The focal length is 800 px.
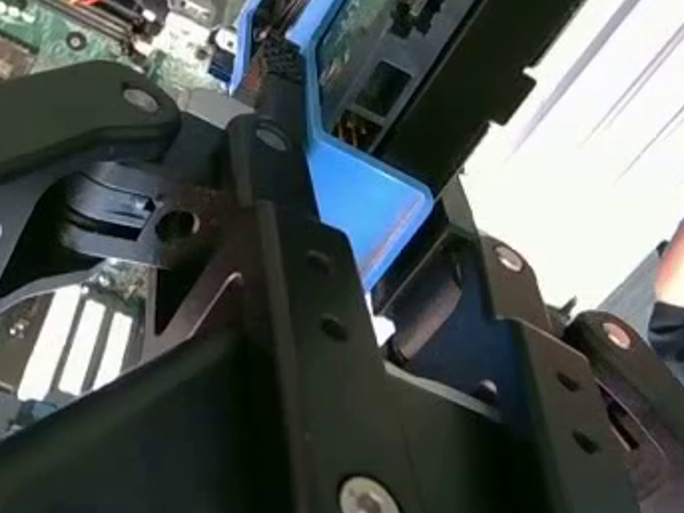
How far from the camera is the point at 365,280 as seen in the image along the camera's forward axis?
140 mm

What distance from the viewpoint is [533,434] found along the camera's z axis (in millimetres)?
86

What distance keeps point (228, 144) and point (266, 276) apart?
3.6 centimetres

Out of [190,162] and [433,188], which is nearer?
[190,162]

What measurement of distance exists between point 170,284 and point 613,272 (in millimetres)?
524

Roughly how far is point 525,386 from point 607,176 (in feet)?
1.556

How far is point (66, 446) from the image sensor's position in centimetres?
6.3

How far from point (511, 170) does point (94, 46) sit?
0.276m

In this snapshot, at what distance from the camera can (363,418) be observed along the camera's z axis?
0.074 meters

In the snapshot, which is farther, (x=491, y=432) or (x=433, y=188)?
(x=433, y=188)

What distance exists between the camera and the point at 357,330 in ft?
0.275

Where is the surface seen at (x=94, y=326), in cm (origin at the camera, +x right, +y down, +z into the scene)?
(-16.5, 4.7, 52.6)

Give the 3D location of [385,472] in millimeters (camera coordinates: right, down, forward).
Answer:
(4, 18, 70)

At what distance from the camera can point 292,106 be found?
0.133m

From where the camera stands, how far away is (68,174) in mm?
93

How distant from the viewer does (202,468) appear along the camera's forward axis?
6.8cm

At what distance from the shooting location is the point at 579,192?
54.2 cm

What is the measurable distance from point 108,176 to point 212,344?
0.033 meters

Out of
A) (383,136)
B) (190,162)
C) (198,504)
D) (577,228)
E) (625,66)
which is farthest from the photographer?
(577,228)

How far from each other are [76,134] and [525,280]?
7.0 cm

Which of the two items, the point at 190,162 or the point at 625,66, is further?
the point at 625,66

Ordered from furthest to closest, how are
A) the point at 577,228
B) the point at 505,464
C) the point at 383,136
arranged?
the point at 577,228 → the point at 383,136 → the point at 505,464

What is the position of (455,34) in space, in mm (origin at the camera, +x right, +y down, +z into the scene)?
(18, -35, 123)
